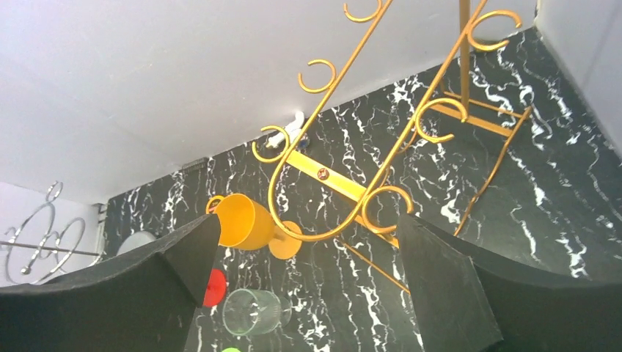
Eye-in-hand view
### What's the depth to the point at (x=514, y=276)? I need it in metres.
The depth is 0.068 m.

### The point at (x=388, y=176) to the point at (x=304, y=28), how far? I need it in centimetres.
Around 29.1 cm.

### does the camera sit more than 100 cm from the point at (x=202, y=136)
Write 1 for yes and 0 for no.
0

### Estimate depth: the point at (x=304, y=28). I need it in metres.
Close to 0.521 m.

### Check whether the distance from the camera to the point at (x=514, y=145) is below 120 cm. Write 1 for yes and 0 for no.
1

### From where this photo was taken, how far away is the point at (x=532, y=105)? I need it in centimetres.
About 51.6 cm.

